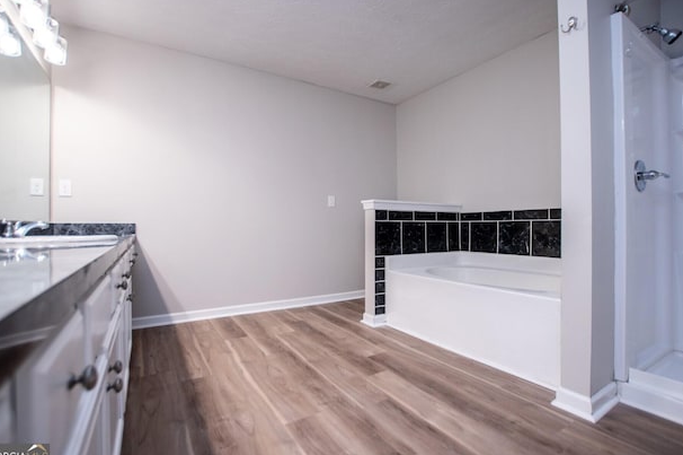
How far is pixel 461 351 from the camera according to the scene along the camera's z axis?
203cm

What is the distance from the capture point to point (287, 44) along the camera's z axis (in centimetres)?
262

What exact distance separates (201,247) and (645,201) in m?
2.97

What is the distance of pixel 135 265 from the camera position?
100 inches

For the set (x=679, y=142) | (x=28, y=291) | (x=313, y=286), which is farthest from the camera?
(x=313, y=286)

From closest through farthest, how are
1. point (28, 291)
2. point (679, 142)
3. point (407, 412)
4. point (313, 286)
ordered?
point (28, 291) → point (407, 412) → point (679, 142) → point (313, 286)

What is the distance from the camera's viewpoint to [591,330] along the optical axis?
1.40 meters

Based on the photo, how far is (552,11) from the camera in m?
2.23

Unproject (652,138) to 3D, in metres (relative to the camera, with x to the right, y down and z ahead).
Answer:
(1.67, -0.48, 1.77)

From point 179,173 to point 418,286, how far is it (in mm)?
2092

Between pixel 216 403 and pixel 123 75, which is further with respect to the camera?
pixel 123 75

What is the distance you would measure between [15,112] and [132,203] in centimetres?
88

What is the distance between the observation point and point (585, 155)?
1416mm

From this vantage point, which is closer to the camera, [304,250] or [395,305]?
[395,305]

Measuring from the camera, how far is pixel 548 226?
2.45 m

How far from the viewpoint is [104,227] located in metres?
2.38

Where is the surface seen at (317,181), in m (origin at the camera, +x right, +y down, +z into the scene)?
(-0.25, -0.47, 3.33)

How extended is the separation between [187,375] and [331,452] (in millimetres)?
978

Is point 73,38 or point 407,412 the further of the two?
point 73,38

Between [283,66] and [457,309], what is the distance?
98.5 inches

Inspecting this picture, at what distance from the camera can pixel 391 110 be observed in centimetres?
387

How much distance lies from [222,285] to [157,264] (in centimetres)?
54

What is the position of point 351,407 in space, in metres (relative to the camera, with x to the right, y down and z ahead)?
(0.04, 0.79, 1.44)
